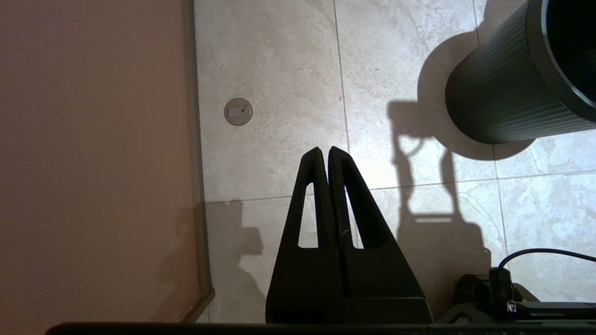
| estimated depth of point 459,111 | 60.4 centimeters. |
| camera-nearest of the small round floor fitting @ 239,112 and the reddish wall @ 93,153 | The reddish wall. |
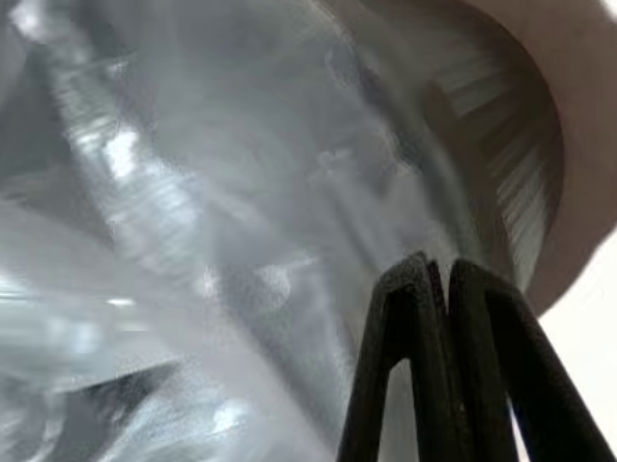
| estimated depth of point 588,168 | 50.3 centimeters. |
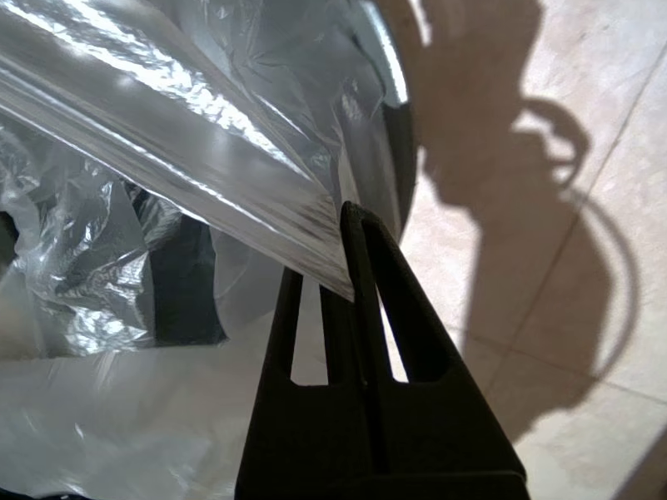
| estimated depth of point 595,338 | 54.9 centimeters. |
